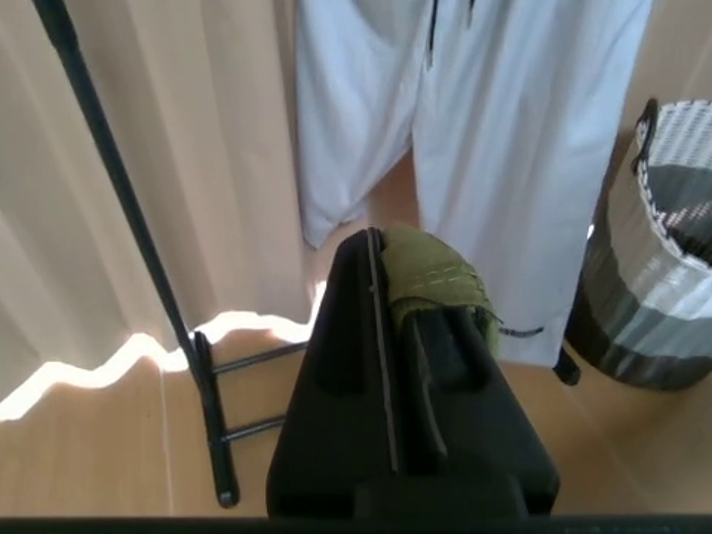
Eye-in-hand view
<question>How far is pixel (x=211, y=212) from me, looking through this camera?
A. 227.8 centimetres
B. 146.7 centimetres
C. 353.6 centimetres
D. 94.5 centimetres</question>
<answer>D</answer>
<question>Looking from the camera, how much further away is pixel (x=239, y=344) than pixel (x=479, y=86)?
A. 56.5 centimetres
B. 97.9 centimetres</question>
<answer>A</answer>
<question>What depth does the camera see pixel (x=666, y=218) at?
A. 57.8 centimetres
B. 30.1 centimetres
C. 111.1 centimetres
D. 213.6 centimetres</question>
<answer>C</answer>
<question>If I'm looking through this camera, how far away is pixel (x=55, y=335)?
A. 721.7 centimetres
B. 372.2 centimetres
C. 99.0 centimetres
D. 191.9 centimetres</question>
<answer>C</answer>
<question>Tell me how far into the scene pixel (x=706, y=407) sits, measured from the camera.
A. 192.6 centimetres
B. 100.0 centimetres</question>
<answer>B</answer>
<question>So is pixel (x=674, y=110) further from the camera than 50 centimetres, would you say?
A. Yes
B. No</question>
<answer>A</answer>
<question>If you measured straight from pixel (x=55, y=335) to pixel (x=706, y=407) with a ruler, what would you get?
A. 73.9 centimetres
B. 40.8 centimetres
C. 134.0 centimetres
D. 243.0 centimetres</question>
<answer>C</answer>
